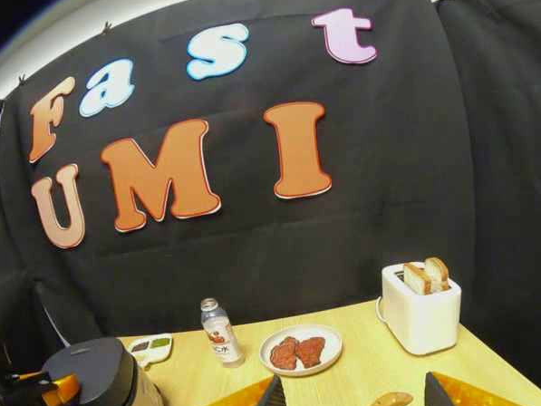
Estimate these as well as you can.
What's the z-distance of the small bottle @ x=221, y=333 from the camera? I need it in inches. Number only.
21.7
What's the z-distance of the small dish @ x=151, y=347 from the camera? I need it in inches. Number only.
27.5
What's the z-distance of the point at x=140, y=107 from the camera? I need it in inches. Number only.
30.3
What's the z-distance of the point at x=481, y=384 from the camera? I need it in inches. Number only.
11.3
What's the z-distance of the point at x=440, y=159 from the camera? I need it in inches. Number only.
29.7
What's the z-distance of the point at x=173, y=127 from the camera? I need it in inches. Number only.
30.3
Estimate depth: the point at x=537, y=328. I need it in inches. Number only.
18.1
